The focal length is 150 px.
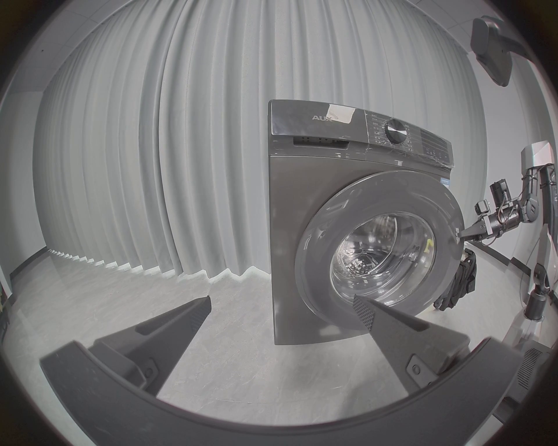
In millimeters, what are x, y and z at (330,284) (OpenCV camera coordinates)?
(146, 174, 397)

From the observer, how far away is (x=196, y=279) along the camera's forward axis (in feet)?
3.127

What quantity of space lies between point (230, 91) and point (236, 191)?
56.8cm

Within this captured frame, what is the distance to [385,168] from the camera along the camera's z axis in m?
0.308

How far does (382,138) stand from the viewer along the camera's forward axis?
0.916ft

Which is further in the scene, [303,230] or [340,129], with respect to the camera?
[303,230]

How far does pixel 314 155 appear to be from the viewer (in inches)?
11.82

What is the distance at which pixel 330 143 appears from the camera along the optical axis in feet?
0.952

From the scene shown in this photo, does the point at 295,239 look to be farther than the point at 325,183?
Yes

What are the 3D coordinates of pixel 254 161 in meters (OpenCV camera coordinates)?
(-0.132, -0.337, 0.794)

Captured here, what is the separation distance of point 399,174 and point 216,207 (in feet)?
2.867

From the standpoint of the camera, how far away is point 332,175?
0.316 metres

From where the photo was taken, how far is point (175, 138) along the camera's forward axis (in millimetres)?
698

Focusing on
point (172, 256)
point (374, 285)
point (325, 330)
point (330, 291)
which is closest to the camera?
point (330, 291)

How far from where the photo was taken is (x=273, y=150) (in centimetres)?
29.8

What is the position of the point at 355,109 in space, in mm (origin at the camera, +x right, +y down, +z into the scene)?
(174, -256, 268)

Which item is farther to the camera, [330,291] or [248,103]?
[248,103]

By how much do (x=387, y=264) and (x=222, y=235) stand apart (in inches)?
34.77

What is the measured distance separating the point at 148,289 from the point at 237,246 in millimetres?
731

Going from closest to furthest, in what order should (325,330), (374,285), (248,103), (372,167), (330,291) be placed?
(372,167) → (330,291) → (374,285) → (325,330) → (248,103)

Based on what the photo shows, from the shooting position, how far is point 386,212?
327mm

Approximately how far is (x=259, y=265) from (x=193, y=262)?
0.473 metres

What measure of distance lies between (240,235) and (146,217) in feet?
2.143
